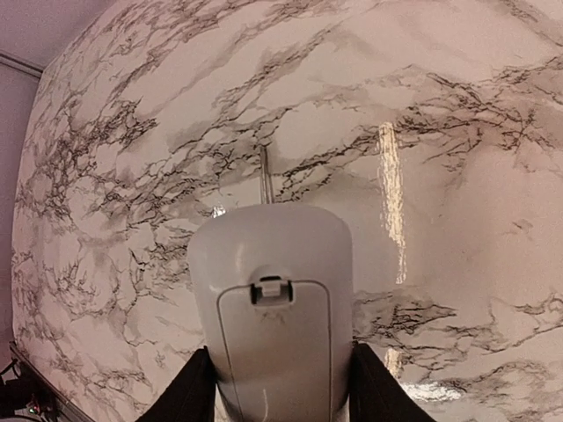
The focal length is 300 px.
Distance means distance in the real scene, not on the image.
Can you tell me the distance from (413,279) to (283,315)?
130mm

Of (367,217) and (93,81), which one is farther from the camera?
(93,81)

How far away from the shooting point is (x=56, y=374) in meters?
0.361

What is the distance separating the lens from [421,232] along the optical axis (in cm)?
16.9

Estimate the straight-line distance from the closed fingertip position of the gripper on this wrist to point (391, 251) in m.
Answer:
0.111

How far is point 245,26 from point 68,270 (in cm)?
38.1

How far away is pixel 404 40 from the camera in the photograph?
0.186 meters

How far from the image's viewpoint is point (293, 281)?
0.067m

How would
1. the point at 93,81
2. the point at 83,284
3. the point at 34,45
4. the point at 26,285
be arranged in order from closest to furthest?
the point at 83,284 → the point at 93,81 → the point at 26,285 → the point at 34,45

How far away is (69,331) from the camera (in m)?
0.340

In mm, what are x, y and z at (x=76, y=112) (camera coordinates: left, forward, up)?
(321, 403, 157)

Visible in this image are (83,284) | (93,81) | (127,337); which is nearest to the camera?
(127,337)

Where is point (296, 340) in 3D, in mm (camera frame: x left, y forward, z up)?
(-5, 69, -32)

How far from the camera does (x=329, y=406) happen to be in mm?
74

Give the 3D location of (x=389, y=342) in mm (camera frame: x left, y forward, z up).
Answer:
(-71, 168, -83)

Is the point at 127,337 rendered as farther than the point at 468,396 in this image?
Yes

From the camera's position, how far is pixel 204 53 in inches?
10.86

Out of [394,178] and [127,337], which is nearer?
[394,178]

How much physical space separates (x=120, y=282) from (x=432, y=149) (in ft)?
1.017

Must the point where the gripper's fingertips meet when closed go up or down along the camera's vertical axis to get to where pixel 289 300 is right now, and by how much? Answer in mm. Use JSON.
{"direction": "up", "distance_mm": 30}

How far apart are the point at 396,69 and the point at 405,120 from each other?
0.041m

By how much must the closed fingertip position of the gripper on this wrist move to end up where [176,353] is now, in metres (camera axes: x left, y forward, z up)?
(0.091, 0.149, -0.079)

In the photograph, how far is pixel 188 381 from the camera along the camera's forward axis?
7.0 centimetres

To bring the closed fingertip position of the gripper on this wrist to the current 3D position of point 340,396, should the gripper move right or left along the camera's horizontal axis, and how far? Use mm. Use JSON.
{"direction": "right", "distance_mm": 17}

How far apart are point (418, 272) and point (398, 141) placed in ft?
0.274

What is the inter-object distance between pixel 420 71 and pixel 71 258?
446mm

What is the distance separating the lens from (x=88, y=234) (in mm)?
331
